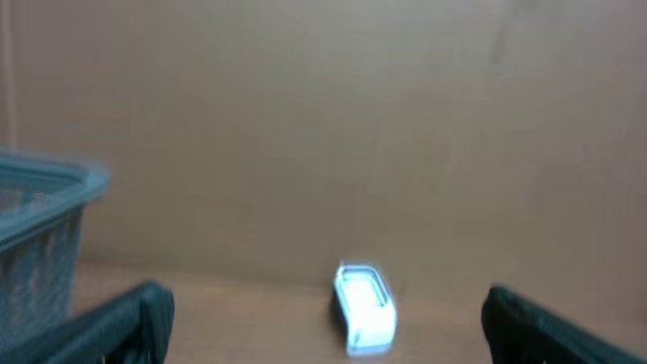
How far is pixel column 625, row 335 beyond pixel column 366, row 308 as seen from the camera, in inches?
6.6 inches
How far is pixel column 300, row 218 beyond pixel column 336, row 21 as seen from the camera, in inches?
3.9 inches
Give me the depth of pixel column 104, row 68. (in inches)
22.1 inches
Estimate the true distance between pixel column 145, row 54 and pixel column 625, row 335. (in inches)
44.4 inches
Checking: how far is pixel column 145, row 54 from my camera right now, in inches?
22.1 inches
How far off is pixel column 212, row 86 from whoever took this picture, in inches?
23.0 inches
